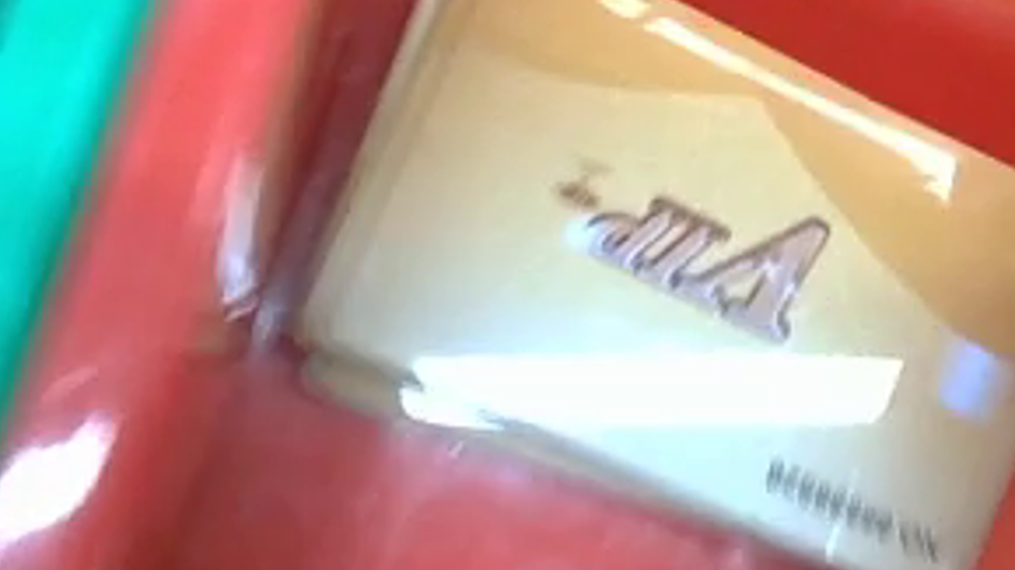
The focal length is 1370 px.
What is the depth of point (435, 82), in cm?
15.9
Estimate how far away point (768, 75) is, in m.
0.164
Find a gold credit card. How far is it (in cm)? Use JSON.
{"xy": [635, 246], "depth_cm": 16.2}
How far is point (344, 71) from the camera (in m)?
0.168
